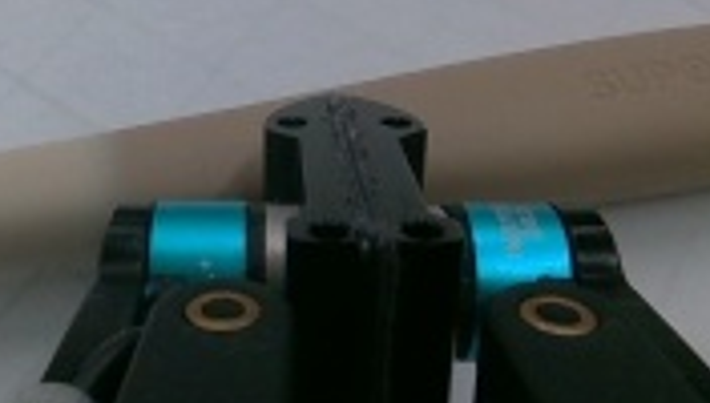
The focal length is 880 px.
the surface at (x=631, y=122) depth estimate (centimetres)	11
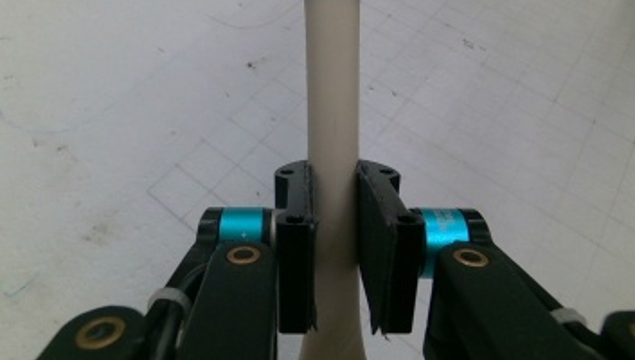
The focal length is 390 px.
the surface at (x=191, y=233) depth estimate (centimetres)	18
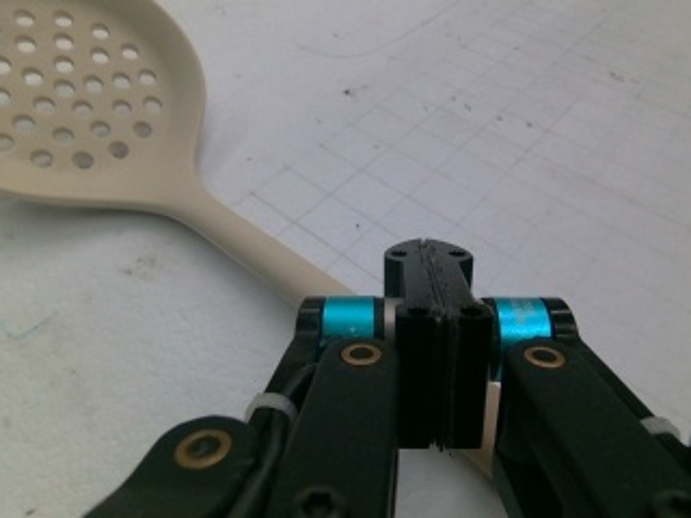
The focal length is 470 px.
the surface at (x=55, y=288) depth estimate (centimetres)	16
